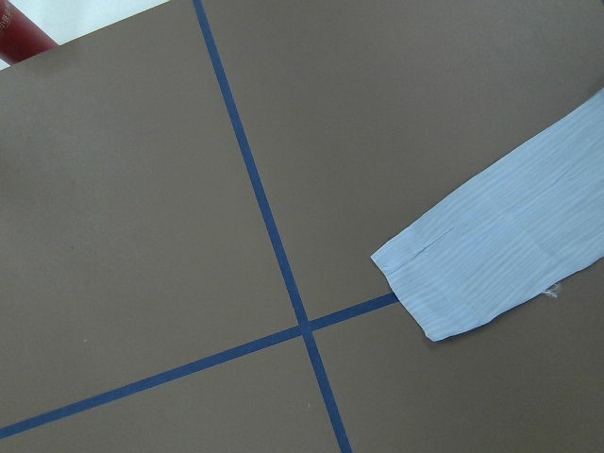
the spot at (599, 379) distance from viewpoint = 39.0cm
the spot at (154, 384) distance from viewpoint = 43.5cm
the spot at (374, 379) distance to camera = 41.2cm
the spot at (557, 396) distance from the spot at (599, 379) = 4.0cm
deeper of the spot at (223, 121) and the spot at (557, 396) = the spot at (223, 121)
